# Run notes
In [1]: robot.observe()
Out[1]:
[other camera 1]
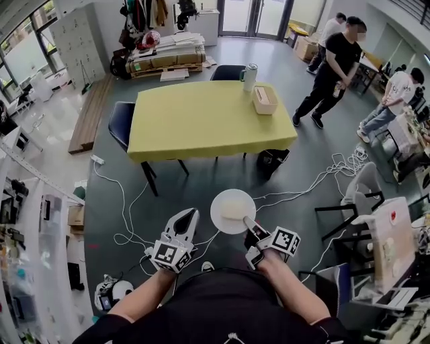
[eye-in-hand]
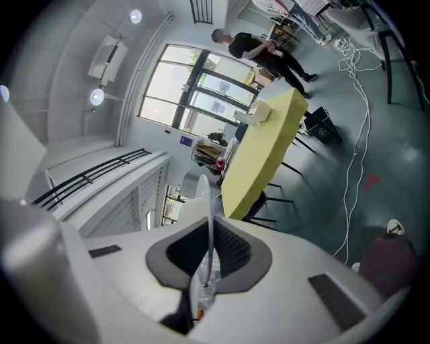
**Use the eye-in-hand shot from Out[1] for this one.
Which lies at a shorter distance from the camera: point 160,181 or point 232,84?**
point 232,84

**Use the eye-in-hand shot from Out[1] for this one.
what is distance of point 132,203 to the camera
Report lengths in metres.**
2.35m

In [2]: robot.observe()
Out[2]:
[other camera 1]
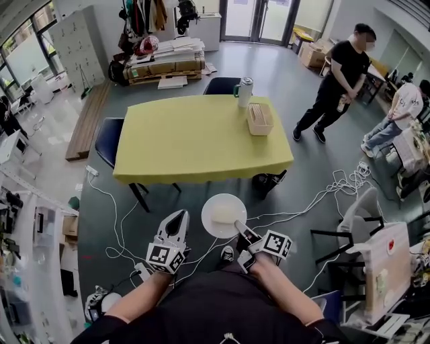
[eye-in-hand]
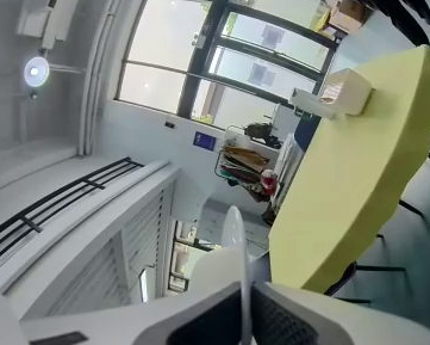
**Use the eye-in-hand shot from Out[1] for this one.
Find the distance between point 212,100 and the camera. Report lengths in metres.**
3.39m

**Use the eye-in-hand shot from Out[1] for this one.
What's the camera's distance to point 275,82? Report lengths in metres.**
2.05m

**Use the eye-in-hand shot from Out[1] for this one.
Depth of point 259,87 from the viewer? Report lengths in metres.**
2.95m

